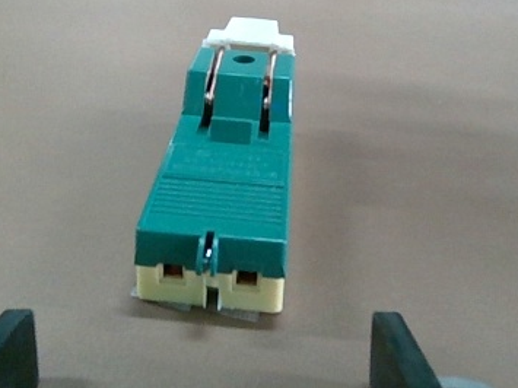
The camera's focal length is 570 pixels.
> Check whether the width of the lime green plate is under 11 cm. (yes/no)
I don't see any lime green plate in this image.
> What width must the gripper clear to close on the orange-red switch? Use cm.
The camera can't see the orange-red switch from here.
